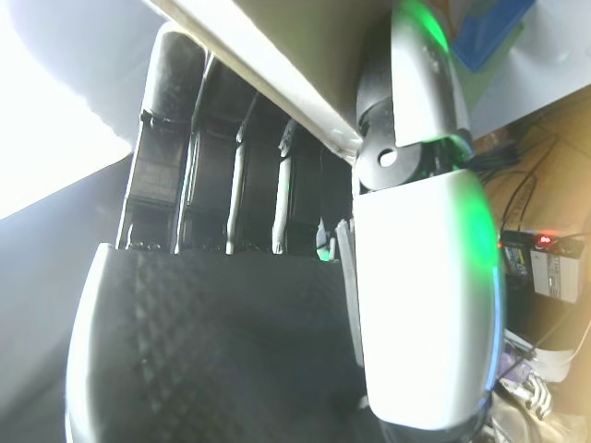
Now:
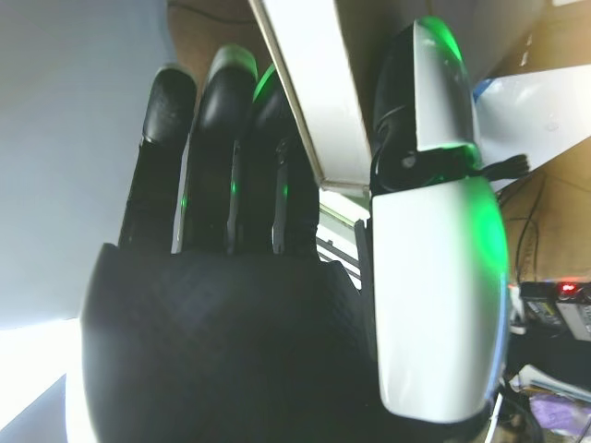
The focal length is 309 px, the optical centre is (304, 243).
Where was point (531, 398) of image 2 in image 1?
hidden
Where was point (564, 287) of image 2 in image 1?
[542, 239]
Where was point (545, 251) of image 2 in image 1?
[534, 205]
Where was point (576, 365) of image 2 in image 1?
[527, 316]
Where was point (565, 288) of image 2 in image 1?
[542, 240]
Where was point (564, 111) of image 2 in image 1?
out of view
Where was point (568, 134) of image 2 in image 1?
out of view
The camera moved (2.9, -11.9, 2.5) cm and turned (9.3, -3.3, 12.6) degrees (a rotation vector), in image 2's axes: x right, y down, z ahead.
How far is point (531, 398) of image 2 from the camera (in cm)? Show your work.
In image 1: hidden, so can't triangulate
Depth by eye ≈ 95.7 cm
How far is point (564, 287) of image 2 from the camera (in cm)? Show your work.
In image 1: (542, 239)
Lens distortion: too large to triangulate
Depth by eye ≈ 64.0 cm
